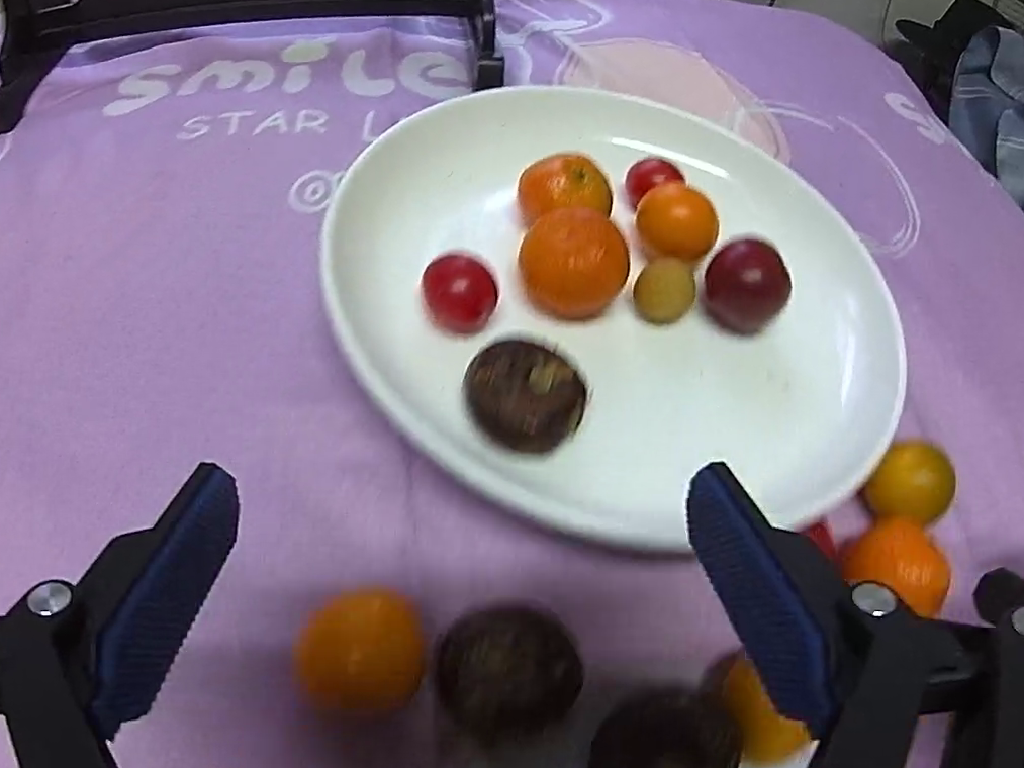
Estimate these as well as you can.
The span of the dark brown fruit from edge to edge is 4 cm.
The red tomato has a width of 3 cm.
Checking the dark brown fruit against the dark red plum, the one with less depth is the dark brown fruit.
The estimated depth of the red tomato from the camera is 23 cm.
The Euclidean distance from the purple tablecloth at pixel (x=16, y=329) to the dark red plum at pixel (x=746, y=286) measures 31 cm.
